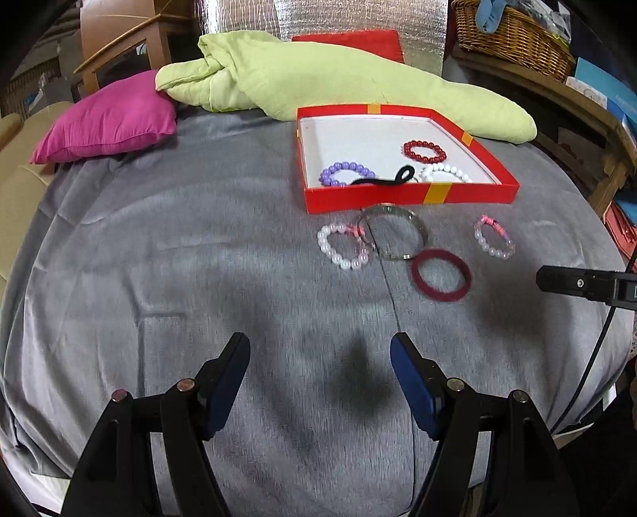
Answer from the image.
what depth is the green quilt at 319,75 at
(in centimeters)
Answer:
33.0 centimeters
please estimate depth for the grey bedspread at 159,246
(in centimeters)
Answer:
21.1 centimeters
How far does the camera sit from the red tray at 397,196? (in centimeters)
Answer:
22.0 centimeters
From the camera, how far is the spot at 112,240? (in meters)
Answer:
0.229 meters
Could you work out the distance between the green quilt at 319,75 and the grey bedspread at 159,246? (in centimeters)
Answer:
38.3 centimeters
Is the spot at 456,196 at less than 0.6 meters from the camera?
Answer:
Yes
